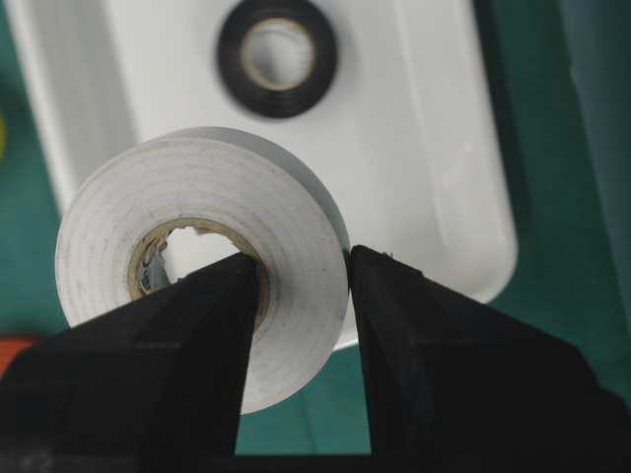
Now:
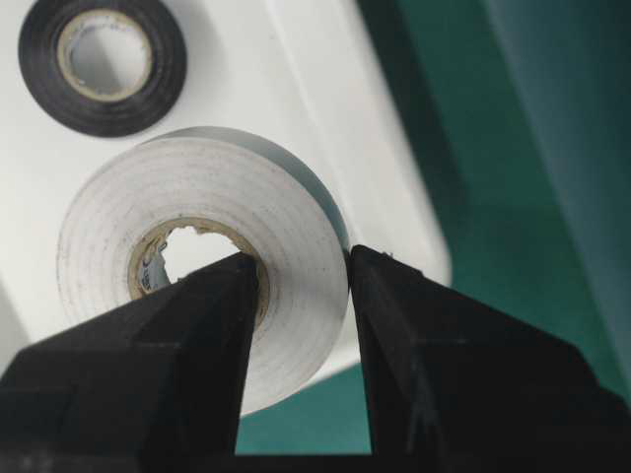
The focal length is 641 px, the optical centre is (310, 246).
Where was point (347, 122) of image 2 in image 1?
[450, 134]
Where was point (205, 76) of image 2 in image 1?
[343, 82]
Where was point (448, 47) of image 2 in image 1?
[531, 89]
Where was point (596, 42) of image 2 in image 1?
out of view
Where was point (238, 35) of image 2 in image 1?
[372, 55]
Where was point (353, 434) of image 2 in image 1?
hidden
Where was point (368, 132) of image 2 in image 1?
[467, 143]
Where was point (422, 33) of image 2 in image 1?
[513, 75]
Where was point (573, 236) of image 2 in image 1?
[610, 256]
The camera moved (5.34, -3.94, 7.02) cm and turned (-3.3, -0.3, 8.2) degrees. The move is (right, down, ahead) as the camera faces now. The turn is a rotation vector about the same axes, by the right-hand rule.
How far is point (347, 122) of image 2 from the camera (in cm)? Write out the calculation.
In image 1: (450, 134)
Lens distortion: small
Without the rotation = (450, 134) rotated by (3.3, 0.3, -8.2) degrees = (435, 76)
Disparity in x = 435 - 347 = 88 px
Pixels from centre = 435 - 310 = 125 px
Depth = (focal length * move right - pixels from centre * move ahead) / disparity = (641 * 5.34 - 125 * 7.02) / 88 = (3422.94 - 877.5) / 88 = 2545.44 / 88 = 28.9 cm
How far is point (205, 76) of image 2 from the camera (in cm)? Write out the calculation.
In image 1: (343, 82)
Lens distortion: small
Without the rotation = (343, 82) rotated by (3.3, 0.3, -8.2) degrees = (320, 39)
Disparity in x = 320 - 205 = 115 px
Pixels from centre = 320 - 310 = 10 px
Depth = (focal length * move right - pixels from centre * move ahead) / disparity = (641 * 5.34 - 10 * 7.02) / 115 = (3422.94 - 70.2) / 115 = 3352.74 / 115 = 29.2 cm
